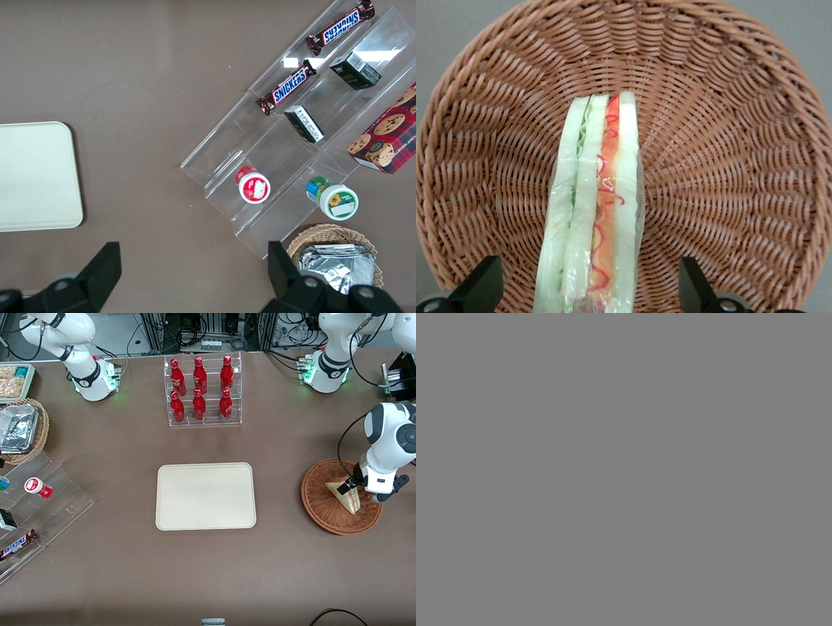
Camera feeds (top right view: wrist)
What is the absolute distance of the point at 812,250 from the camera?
206mm

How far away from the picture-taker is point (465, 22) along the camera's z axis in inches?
9.62

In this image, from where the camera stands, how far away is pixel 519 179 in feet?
0.804

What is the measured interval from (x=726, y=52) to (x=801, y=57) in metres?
0.090

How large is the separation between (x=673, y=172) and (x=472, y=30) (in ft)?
0.662

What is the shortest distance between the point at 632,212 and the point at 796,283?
0.137 m

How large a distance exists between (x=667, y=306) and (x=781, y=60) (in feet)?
0.693

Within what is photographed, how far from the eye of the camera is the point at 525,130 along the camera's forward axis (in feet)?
0.792

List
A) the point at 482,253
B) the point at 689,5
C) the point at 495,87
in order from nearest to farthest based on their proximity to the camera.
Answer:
the point at 689,5
the point at 495,87
the point at 482,253

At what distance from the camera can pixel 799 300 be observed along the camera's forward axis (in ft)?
0.697

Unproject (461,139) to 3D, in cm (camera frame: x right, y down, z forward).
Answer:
(-11.9, -1.2, 21.7)

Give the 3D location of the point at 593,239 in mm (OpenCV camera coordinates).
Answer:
(-16, 42, 151)

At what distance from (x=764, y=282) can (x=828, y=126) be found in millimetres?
121

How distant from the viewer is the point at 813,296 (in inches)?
10.92

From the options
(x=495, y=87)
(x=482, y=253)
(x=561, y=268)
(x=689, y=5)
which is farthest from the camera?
(x=482, y=253)

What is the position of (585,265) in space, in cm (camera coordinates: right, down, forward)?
(-1.9, 5.2, 14.4)

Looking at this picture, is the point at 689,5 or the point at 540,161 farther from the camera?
the point at 540,161

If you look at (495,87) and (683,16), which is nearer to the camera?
(683,16)

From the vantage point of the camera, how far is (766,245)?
23.7cm

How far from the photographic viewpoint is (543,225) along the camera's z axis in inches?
9.80

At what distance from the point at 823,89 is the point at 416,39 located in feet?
1.114

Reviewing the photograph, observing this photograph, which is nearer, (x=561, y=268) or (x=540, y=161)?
(x=561, y=268)

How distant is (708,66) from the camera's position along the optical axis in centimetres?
22.3
